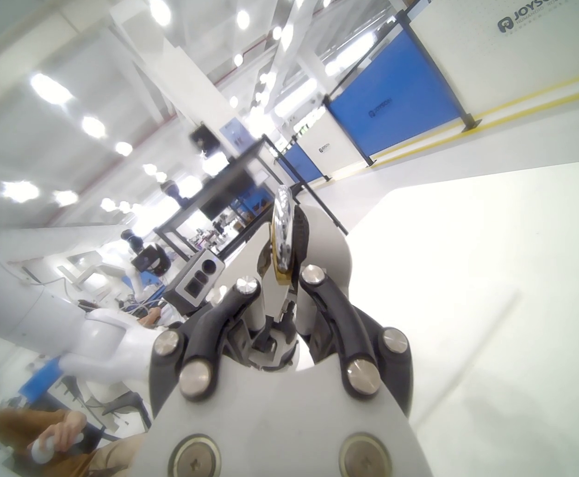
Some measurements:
(1) Tell me the distance from the camera to the point at (78, 211).
Solution: 393 cm
(2) Tell me the distance from the camera to the point at (487, 51).
Solution: 140 cm
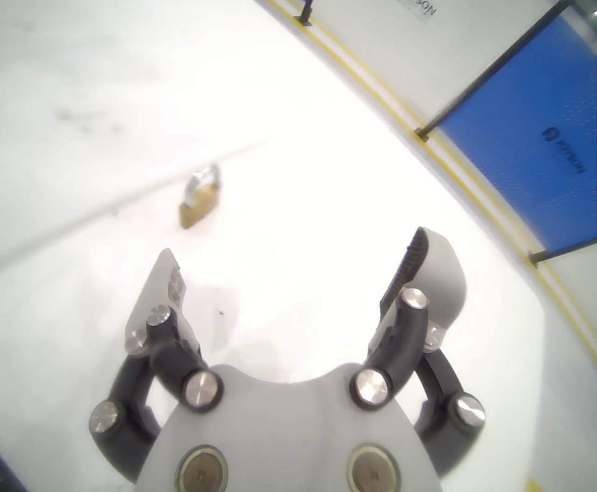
(3) Tell me the distance from the camera to the point at (243, 333).
Solution: 19 cm
(4) Tell me the distance from the camera to the point at (90, 74).
Solution: 23 cm
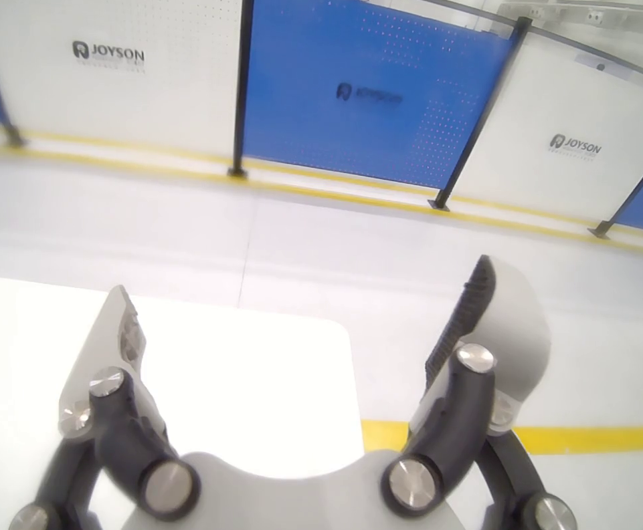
(5) Tell me the distance from the camera to the point at (318, 154).
Solution: 208 cm
(6) Tell me the distance from the camera to the point at (43, 115).
Solution: 179 cm
